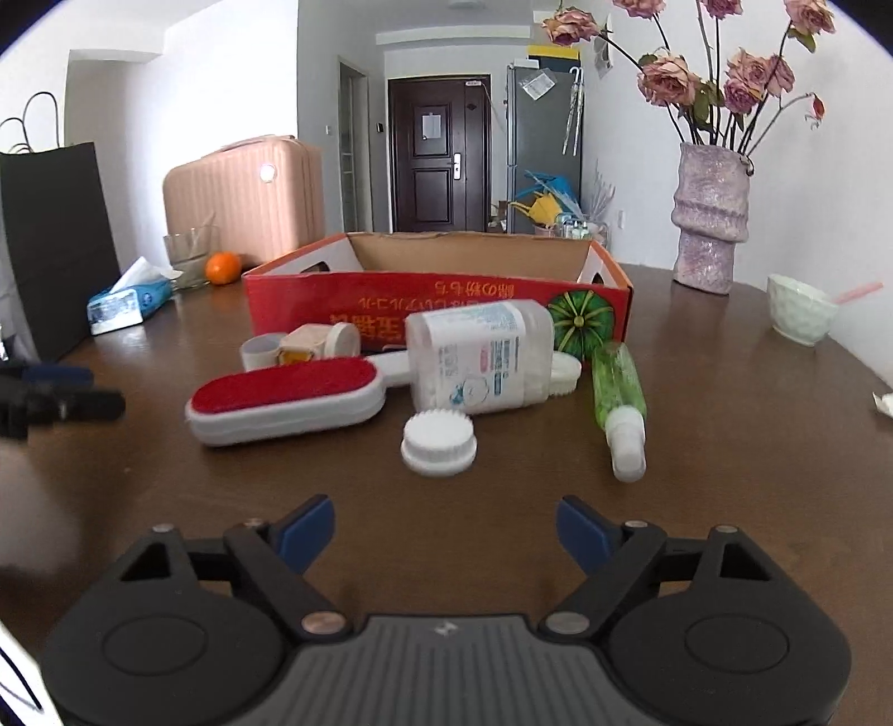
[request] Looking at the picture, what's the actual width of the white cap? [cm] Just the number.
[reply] 4.0
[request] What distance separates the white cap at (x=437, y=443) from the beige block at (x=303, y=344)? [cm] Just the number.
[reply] 13.8
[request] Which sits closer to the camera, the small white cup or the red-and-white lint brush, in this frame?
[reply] red-and-white lint brush
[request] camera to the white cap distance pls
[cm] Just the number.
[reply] 21.3
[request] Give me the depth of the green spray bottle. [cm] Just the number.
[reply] 22.6
